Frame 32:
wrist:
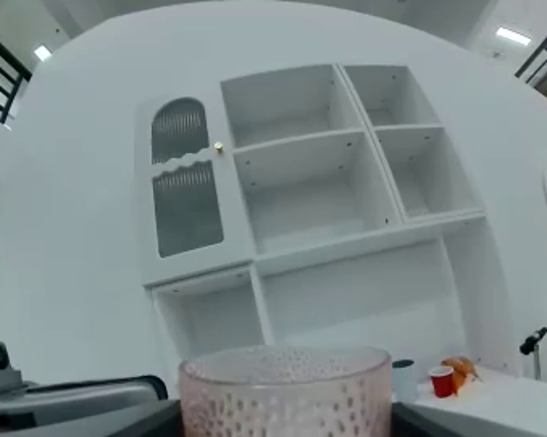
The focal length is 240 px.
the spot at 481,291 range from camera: 61.2cm
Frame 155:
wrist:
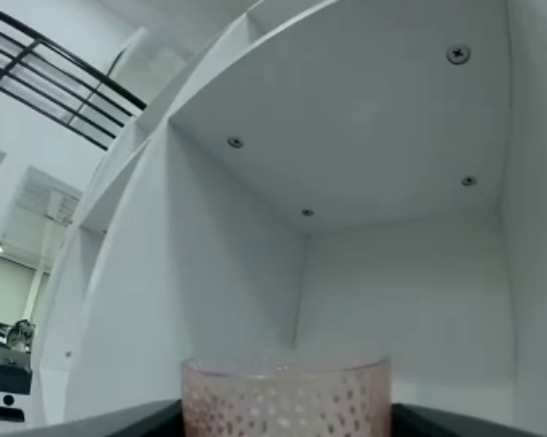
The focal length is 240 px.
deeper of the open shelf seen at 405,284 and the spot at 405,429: the open shelf seen at 405,284
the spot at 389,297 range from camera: 24.7cm
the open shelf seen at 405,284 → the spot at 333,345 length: 11.1cm
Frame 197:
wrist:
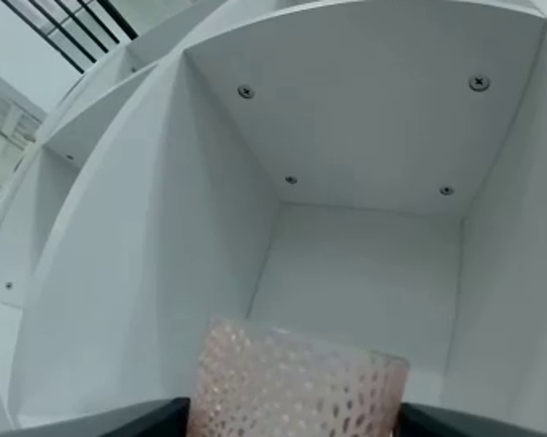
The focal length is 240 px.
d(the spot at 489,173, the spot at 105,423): 29.7cm
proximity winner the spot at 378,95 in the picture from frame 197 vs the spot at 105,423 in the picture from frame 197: the spot at 105,423 in the picture from frame 197
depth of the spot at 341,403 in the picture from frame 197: 4.6cm
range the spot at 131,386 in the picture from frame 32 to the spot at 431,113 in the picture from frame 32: 100.5cm
